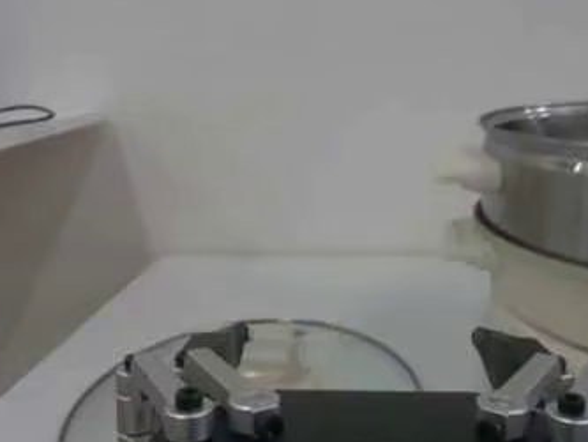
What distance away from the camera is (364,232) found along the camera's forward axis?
2.608 ft

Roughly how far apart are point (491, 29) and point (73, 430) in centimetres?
61.6

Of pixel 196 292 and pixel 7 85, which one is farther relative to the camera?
pixel 7 85

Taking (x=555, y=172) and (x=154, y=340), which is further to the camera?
(x=154, y=340)

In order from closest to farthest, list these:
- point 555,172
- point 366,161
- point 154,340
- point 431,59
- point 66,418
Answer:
1. point 555,172
2. point 66,418
3. point 154,340
4. point 431,59
5. point 366,161

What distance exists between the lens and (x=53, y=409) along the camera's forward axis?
52.6 centimetres

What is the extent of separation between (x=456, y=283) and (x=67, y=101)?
1.922 ft

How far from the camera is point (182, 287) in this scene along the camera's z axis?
74.6 cm

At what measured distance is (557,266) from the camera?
0.357 metres

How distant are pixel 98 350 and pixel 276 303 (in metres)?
0.195

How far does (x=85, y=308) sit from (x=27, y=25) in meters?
0.418

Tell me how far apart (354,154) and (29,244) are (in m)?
0.513

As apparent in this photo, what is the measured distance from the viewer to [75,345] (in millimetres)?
632

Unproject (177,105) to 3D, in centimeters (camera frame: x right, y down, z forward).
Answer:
(-15.8, -15.8, 80.4)

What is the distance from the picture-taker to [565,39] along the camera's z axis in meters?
0.670

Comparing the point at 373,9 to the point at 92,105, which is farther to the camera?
the point at 92,105

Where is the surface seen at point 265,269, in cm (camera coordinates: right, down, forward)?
(-3.5, 6.3, 77.4)

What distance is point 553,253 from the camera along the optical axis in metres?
0.358

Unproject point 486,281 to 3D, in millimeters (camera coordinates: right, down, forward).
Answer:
(231, 73, 684)

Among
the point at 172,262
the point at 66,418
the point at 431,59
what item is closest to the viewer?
the point at 66,418

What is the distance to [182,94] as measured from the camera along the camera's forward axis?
0.798 metres

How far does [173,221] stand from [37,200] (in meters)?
0.211

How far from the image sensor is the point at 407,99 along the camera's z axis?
735 mm
